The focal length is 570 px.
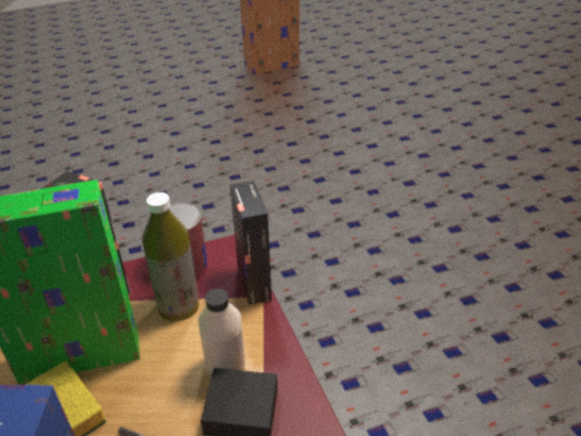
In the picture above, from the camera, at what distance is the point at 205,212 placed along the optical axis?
228.2cm

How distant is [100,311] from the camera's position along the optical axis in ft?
2.441

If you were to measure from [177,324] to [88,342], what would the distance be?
0.483 ft

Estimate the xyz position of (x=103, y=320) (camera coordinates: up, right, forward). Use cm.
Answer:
(-13.9, -25.4, 75.6)

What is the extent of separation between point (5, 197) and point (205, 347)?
318 mm

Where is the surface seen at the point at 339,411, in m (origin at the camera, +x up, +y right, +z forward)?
(-0.524, 0.132, 1.562)

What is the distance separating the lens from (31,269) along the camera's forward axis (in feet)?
2.214

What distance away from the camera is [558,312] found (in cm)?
184.8

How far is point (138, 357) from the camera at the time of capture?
2.680ft

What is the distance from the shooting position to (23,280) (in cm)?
68.1

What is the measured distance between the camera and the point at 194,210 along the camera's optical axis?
926mm

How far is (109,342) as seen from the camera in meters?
0.784

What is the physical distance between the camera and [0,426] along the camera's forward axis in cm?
54.1

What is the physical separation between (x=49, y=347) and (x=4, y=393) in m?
0.189

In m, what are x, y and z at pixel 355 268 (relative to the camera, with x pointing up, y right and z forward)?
(-0.176, 0.223, 2.012)

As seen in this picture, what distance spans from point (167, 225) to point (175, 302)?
0.445 ft
